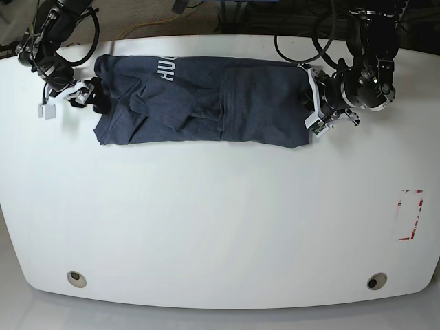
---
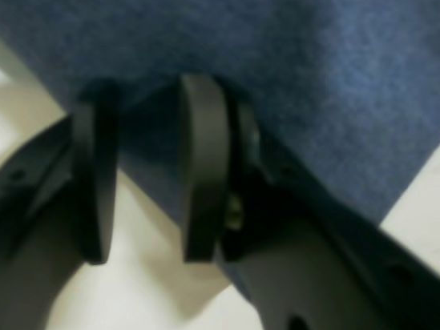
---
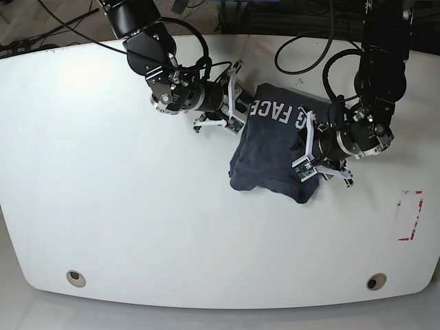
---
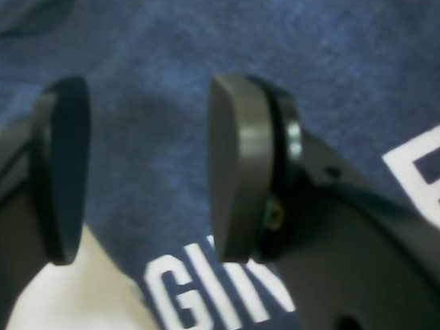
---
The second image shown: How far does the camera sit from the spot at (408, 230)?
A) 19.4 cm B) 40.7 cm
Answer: A
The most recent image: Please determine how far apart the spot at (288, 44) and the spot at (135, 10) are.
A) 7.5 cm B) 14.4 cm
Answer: A
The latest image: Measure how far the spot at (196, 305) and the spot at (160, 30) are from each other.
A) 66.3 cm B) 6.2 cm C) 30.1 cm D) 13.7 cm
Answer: D
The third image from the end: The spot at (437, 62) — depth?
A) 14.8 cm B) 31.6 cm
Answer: A
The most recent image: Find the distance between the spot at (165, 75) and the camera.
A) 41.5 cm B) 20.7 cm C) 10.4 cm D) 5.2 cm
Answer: B
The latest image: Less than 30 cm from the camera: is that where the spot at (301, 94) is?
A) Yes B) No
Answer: A
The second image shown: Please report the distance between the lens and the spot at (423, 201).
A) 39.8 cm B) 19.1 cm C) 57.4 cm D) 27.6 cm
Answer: B
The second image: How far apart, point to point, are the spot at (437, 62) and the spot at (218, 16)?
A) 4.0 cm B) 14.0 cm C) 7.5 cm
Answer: C
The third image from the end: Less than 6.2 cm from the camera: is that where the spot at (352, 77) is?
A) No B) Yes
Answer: A
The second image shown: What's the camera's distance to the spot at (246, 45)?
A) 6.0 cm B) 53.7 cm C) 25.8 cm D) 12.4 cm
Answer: D
